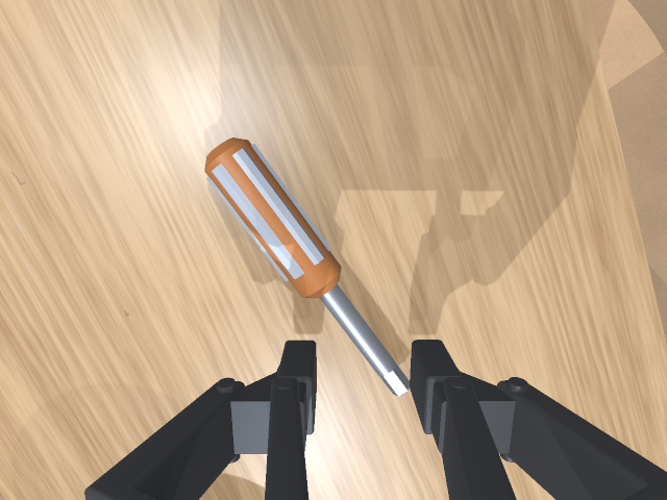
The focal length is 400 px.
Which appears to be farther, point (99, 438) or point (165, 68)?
point (99, 438)

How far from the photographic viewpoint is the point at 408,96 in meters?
0.128

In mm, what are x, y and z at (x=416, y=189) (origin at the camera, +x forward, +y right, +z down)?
(134, 28, -20)

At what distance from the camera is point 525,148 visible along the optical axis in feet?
0.431

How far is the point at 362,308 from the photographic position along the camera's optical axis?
5.66 inches

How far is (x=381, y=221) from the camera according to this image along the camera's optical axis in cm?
13.7

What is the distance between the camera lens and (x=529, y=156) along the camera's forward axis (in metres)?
0.132

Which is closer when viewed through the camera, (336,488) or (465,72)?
(465,72)

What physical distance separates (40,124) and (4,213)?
0.110ft

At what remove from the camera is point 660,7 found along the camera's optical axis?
0.124 m

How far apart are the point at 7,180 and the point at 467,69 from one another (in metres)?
0.155

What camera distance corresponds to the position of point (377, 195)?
0.443ft

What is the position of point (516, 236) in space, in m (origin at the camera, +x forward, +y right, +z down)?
(0.138, 0.063, -0.004)

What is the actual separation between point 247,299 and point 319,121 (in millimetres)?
66

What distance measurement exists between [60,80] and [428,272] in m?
0.136

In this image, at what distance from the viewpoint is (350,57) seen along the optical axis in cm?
12.6
